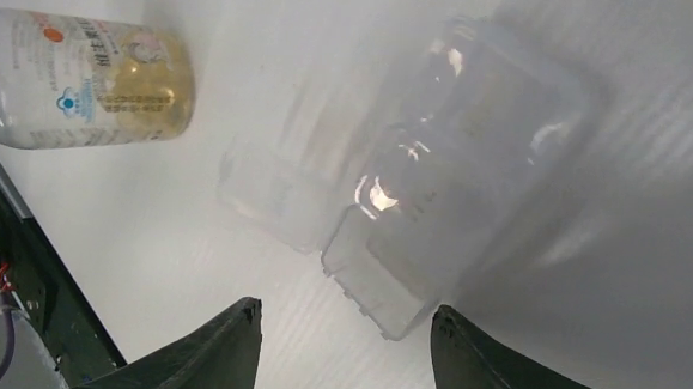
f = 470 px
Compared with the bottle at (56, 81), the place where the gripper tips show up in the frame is lower.
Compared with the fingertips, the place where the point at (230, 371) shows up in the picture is lower.
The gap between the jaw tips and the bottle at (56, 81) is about 0.133 m.
